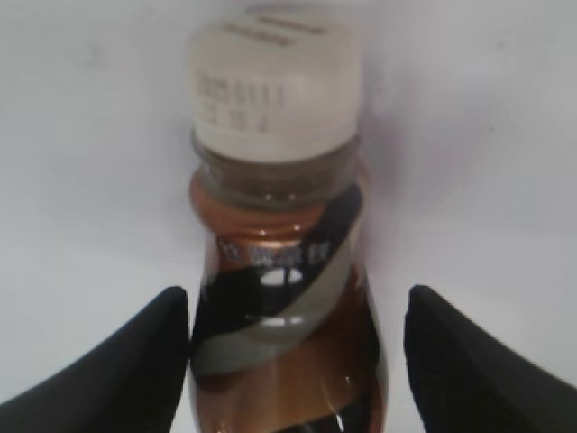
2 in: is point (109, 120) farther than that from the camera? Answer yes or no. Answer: yes
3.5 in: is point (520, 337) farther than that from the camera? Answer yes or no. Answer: yes
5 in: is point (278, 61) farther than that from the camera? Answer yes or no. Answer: no
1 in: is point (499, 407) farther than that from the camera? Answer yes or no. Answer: yes
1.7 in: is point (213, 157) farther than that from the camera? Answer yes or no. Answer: yes
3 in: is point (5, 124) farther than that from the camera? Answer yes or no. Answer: yes
